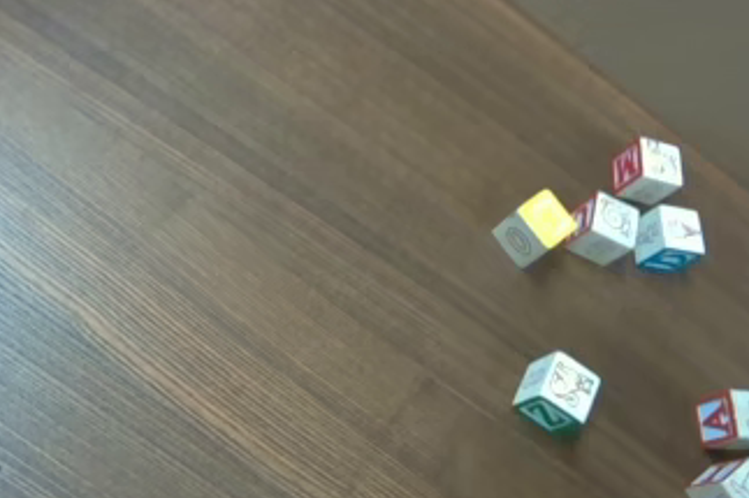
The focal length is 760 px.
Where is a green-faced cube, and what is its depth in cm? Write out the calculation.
Location: (562, 385)
Edge pixels: (538, 422), (578, 362)
Size in pixels = √((578 - 538)² + (422 - 362)²) = 72 px
Actual size ≈ 3.9 cm
Distance from the camera = focal length × actual size / size in pixels = 760 × 3.9 / 72 = 41.2 cm
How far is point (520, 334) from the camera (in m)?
0.445
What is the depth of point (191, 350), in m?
0.385
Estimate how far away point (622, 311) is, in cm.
47.2
